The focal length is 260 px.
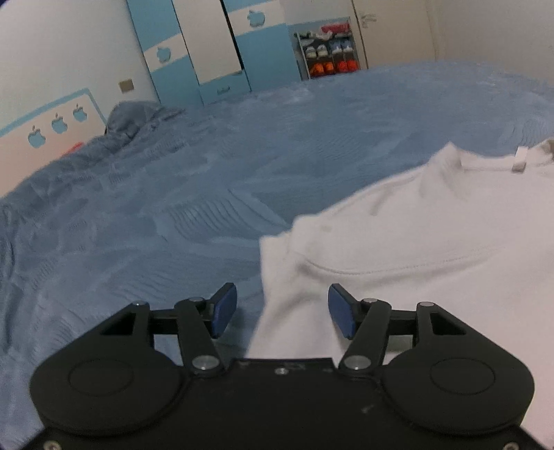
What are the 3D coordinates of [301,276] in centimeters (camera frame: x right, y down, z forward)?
(1.0, 2.9, 16.3)

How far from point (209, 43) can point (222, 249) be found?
1.862 metres

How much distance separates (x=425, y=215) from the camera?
0.590ft

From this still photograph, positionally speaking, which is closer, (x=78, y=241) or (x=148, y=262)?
(x=148, y=262)

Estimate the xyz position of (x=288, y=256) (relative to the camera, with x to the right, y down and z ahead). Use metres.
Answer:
(0.002, 0.018, 0.178)

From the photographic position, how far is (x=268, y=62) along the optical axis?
1549mm

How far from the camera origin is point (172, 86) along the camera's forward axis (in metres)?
1.606

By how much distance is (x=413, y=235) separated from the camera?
166mm

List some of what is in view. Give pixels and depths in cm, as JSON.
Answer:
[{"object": "blue-and-white wardrobe", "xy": [207, 52], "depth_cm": 147.4}, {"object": "shoe rack", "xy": [325, 52], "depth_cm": 179.4}, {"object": "blue bed", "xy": [190, 208], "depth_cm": 30.5}]

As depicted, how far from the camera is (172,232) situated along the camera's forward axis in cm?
26.8

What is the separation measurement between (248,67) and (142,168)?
4.740 ft

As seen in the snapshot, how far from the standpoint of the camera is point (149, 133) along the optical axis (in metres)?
0.810

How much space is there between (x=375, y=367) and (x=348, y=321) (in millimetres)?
47

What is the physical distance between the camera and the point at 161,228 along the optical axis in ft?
0.920

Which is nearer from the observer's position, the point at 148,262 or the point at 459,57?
the point at 148,262

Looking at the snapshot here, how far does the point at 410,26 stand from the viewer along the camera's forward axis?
5.371ft

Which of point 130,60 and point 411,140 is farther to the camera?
point 130,60

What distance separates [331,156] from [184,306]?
0.923ft
